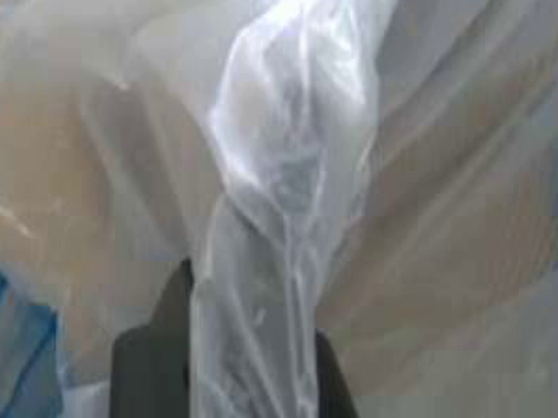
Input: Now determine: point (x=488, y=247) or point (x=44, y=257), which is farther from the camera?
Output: point (x=488, y=247)
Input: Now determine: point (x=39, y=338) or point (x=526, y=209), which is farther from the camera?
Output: point (x=526, y=209)
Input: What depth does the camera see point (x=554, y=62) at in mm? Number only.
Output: 209
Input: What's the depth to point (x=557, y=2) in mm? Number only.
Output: 200
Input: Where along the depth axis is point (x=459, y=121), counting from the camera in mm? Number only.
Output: 210
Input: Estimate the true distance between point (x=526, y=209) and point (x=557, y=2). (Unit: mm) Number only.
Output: 48
